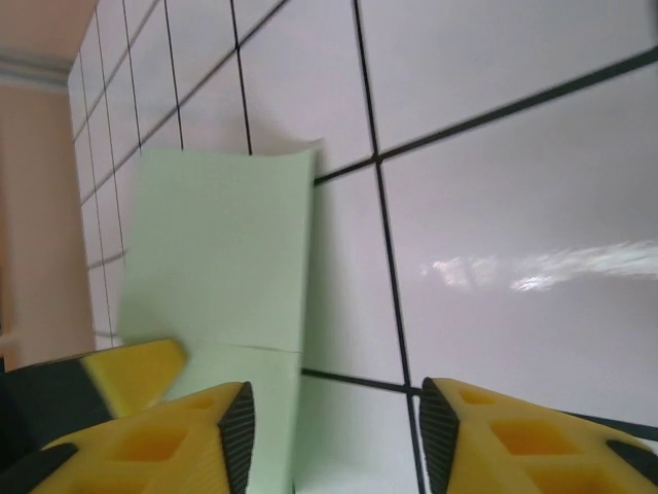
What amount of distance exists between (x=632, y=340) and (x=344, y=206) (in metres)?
0.12

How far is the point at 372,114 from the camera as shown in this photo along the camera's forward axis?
0.18 m

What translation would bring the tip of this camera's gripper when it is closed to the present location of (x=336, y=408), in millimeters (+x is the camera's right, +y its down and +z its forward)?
(2, 46, 116)

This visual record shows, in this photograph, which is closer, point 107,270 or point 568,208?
point 568,208

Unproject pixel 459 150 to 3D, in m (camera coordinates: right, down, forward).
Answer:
(0.047, -0.037, 0.147)

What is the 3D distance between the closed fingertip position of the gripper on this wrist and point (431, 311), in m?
0.08

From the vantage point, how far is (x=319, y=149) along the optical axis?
8.02 inches

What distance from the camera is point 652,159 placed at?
0.11 metres

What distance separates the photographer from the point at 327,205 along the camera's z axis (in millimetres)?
202

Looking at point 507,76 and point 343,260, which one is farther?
point 343,260

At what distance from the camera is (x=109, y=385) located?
16.9 centimetres

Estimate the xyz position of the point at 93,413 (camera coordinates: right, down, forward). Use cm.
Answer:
(-9.7, 6.7, 16.6)

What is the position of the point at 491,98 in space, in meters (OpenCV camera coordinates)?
(0.055, -0.052, 0.137)

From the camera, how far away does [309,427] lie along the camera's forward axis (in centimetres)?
22.7

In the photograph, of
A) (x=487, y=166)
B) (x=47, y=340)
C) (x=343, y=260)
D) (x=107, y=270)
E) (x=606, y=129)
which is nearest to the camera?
(x=606, y=129)

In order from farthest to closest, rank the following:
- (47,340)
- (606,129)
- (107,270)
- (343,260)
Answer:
(47,340) → (107,270) → (343,260) → (606,129)

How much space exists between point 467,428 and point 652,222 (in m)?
0.08

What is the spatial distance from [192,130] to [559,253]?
0.892 ft

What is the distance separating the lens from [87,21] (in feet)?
1.72

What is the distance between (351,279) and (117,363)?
110 millimetres

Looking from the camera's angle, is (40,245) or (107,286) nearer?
(107,286)

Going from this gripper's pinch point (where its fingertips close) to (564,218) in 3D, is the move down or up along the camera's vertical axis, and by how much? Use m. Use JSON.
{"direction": "up", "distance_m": 0.044}

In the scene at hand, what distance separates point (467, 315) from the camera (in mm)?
150

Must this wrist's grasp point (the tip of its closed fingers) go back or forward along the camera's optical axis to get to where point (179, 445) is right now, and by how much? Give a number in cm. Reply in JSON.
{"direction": "back", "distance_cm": 2.9}

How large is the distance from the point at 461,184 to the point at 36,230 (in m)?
0.69

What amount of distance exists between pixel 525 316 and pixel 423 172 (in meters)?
0.07

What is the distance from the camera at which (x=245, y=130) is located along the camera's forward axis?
25.4 cm
